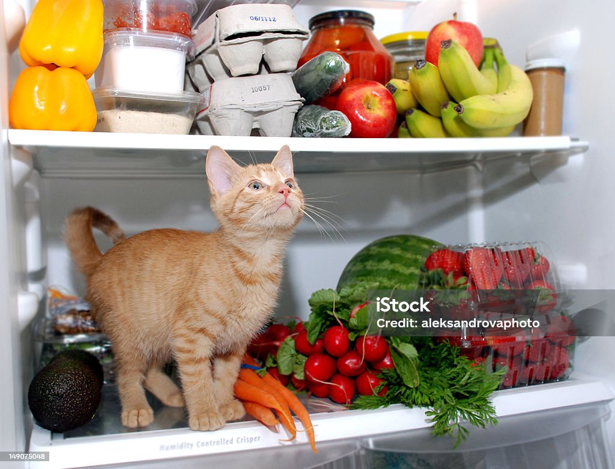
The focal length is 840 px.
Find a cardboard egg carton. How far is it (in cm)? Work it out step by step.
Position in the image: (250, 106)
Endpoints: (197, 113), (301, 99)
Apparent size = sqrt((301 - 197)^2 + (113 - 99)^2) = 105 px
Actual size ≈ 12.0 cm
Distance from the camera = focal length * actual size / apparent size = 840 * 12.0 / 105 = 96.0 cm
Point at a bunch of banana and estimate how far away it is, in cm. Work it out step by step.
Position in the image: (463, 95)
Endpoints: (395, 101), (531, 89)
Apparent size = sqrt((531 - 395)^2 + (101 - 89)^2) = 137 px
Actual size ≈ 16.6 cm
Distance from the camera = focal length * actual size / apparent size = 840 * 16.6 / 137 = 101.8 cm
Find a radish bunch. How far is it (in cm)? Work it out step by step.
Position in the image: (327, 361)
Endpoints: (250, 347), (391, 367)
Apparent size = sqrt((391 - 250)^2 + (367 - 347)^2) = 142 px
Actual size ≈ 16.6 cm
Distance from the camera = focal length * actual size / apparent size = 840 * 16.6 / 142 = 98.2 cm
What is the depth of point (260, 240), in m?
0.933
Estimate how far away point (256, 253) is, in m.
0.935
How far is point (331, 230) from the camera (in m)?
1.311
